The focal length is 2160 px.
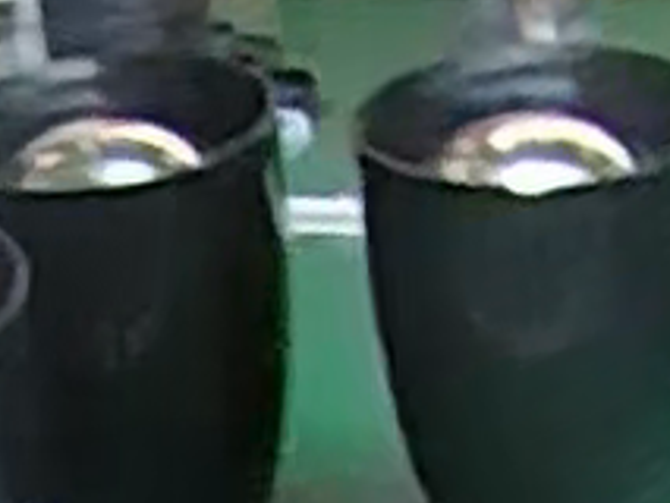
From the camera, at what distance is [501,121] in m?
0.779

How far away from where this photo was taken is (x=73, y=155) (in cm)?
79.6

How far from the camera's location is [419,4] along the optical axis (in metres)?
1.350

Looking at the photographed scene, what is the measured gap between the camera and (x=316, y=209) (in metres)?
1.092

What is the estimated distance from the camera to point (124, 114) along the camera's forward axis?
0.816 m

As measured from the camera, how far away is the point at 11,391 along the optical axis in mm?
657

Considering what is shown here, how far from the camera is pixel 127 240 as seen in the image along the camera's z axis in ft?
2.446

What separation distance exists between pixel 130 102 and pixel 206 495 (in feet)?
0.507

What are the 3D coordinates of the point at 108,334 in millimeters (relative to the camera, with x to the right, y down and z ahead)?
(-79, 29, 760)

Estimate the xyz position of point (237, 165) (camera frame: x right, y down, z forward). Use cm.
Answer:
(-3.3, -3.0, 74.4)

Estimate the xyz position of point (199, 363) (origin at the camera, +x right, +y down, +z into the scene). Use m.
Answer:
(-0.048, 0.040, 0.771)

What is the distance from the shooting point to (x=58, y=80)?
823mm

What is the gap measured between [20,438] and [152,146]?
0.163m

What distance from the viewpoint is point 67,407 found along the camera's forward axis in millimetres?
770
